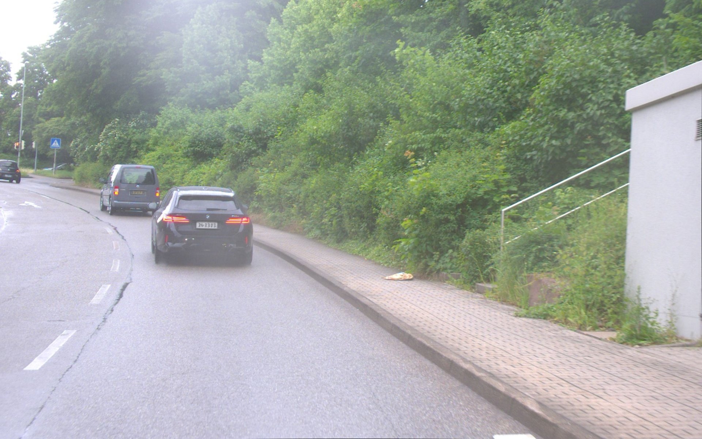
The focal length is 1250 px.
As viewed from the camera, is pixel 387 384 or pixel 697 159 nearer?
pixel 387 384

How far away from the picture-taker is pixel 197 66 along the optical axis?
220ft

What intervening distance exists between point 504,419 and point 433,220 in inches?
516

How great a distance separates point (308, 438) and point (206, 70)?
60.2m

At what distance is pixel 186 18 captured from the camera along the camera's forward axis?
7376 centimetres

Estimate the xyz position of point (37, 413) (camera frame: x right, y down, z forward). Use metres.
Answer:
(-2.12, 1.34, 8.54)

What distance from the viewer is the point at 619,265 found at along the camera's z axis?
14.5m

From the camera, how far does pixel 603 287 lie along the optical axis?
45.9ft

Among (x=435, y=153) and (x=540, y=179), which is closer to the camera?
(x=540, y=179)

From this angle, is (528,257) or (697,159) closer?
(697,159)

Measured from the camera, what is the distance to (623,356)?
1109 cm

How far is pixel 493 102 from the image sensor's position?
23.5 m

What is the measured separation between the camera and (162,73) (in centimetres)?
7020

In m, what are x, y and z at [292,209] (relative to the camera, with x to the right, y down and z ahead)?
(-1.71, -0.17, 38.38)

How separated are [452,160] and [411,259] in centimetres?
199

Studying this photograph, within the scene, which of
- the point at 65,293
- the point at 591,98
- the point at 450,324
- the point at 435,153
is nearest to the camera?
the point at 450,324

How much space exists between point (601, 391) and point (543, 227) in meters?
7.81

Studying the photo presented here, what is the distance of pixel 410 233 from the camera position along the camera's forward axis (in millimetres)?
23151

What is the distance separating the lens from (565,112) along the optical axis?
20.1 meters

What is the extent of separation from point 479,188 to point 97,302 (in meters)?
6.97

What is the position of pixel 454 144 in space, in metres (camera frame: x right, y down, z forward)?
(2.15, -1.43, 25.49)

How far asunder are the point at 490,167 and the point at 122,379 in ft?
38.7

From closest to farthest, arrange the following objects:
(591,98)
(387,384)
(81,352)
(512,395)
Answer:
(512,395), (387,384), (81,352), (591,98)
